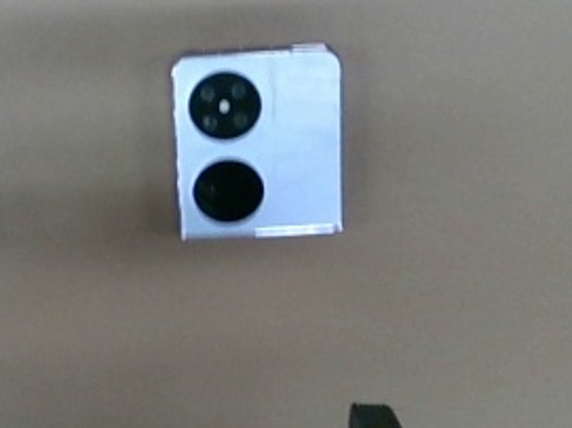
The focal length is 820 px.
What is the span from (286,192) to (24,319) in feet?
0.478

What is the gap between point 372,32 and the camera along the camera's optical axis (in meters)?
0.375

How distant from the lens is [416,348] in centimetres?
43.3

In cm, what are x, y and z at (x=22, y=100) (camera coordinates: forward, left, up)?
(36.4, 12.2, 5.2)

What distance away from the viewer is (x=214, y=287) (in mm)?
408

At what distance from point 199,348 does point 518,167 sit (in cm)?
17.7

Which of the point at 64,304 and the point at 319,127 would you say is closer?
the point at 319,127

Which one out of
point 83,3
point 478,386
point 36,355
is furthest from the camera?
point 478,386

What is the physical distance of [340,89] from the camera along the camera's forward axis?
0.382 metres

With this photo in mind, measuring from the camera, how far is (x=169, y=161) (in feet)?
1.256

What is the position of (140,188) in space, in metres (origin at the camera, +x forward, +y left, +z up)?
(0.385, 0.069, 0.012)

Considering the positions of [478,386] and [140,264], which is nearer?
[140,264]

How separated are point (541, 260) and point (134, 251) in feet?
0.650

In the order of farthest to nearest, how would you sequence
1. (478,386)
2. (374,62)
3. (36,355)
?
(478,386), (36,355), (374,62)

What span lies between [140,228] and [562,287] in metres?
0.209

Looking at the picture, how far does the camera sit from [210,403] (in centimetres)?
42.9

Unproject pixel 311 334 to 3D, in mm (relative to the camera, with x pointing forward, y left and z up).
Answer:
(423, -11, -59)

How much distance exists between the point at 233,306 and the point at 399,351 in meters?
0.087

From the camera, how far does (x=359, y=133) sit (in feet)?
1.282

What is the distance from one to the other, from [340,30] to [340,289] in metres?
0.128

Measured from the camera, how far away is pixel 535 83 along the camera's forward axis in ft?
1.293

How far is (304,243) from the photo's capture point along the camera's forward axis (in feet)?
1.332

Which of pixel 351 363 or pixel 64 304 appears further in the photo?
pixel 351 363
